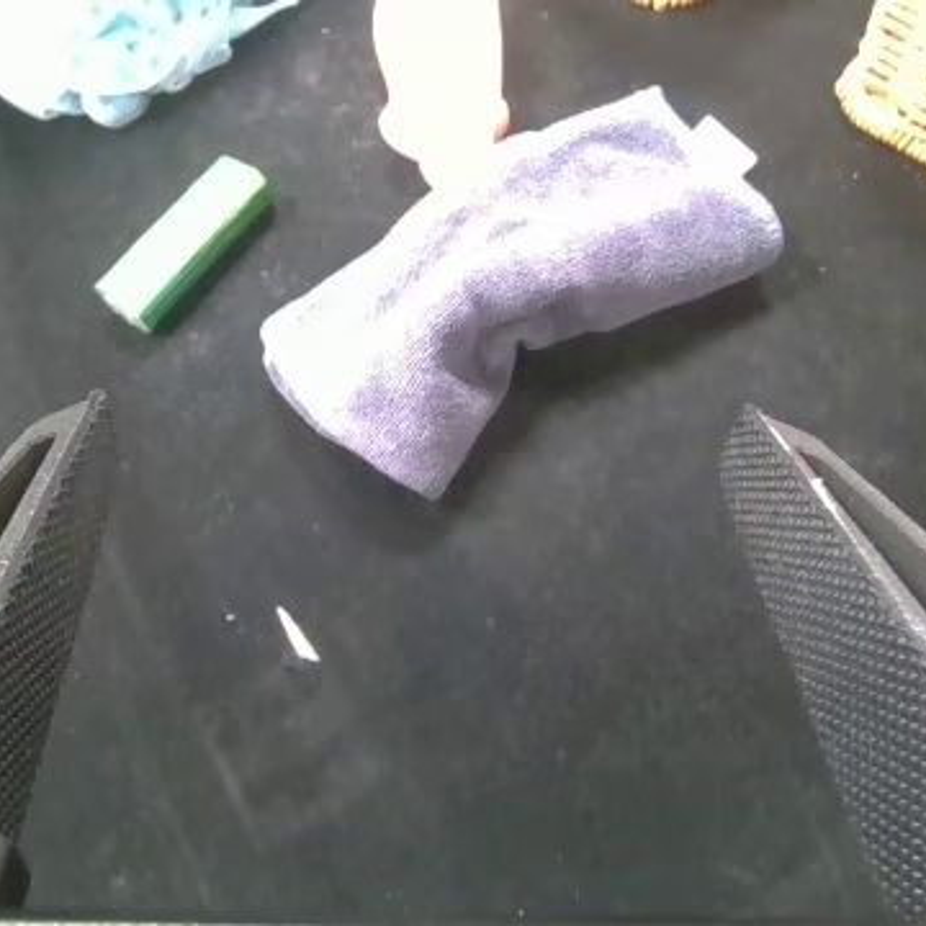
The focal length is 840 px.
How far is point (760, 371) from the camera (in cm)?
27.4
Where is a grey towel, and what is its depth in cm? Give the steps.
Location: (605, 227)
Opposite edges: (316, 427), (703, 158)
Size in the image = √((703 - 316)² + (427 - 158)²) = 471 px
Actual size ≈ 16.0 cm
Distance from the camera = focal length × actual size / size in the image = 840 × 16.0 / 471 = 28.5 cm
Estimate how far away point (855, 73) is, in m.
0.302
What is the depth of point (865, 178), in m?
0.295
